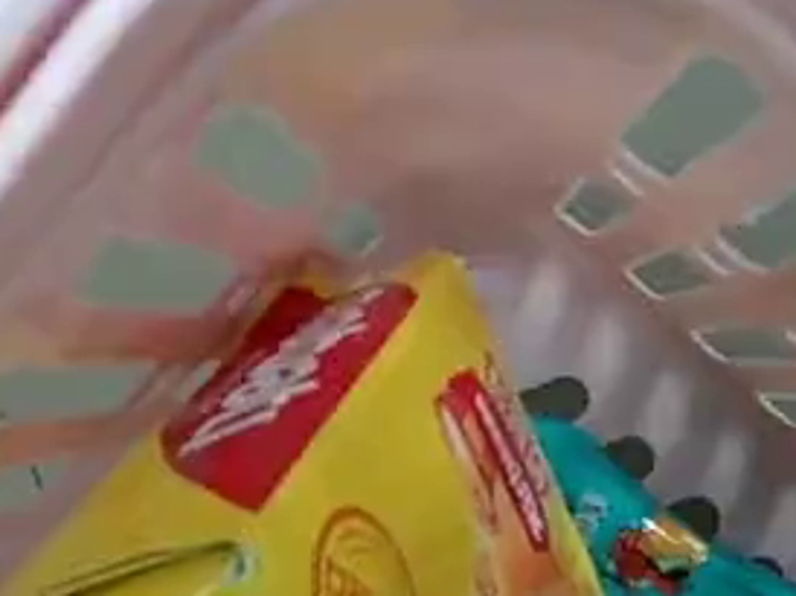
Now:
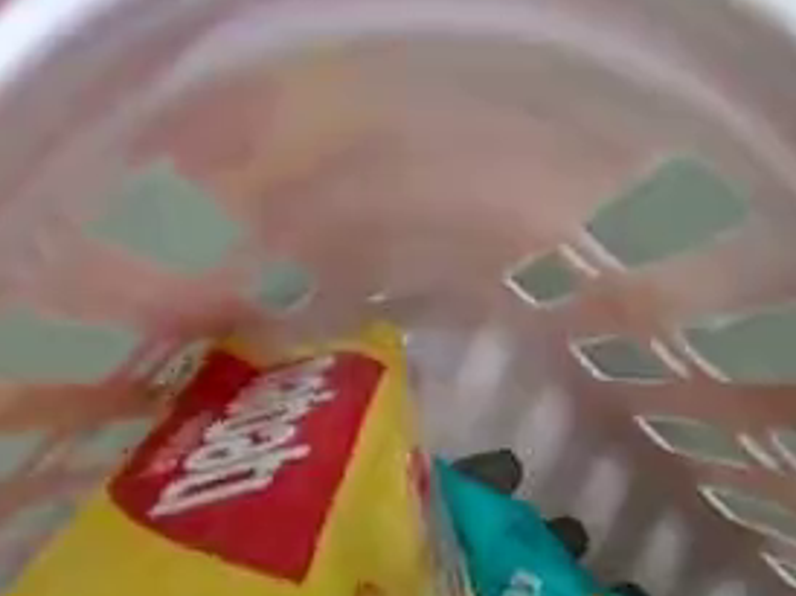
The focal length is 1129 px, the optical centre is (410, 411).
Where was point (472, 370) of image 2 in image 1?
[533, 301]
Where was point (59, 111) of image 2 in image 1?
[164, 53]
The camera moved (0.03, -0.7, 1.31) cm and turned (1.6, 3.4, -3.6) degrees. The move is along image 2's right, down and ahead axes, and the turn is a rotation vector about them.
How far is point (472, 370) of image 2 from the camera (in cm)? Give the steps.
Match in image 1: (533, 301)
Lens distortion: small
Corrected for the turn = (533, 301) rotated by (-1.6, -3.4, 3.6) degrees = (471, 339)
Shift in y = 339 − 370 = -31 px
Pixels from centre = 339 − 411 = -72 px
Depth = (focal length × move down − pixels from centre × move ahead) ÷ shift = (1129 × (-0.7) − (-72) × 1.31) ÷ (-31) = (-790.3 − (-94.32)) ÷ (-31) = -695.98 ÷ (-31) = 22.5 cm
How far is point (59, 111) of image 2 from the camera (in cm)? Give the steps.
Match in image 1: (164, 53)
Lens distortion: small
Corrected for the turn = (164, 53) rotated by (-1.6, -3.4, 3.6) degrees = (118, 66)
Shift in x = 118 − 59 = 59 px
Pixels from centre = 118 − 410 = -292 px
Depth = (focal length × move right − pixels from centre × move ahead) ÷ shift = (1129 × 0.03 − (-292) × 1.31) ÷ 59 = (33.87 − (-382.52)) ÷ 59 = 416.39 ÷ 59 = 7.1 cm
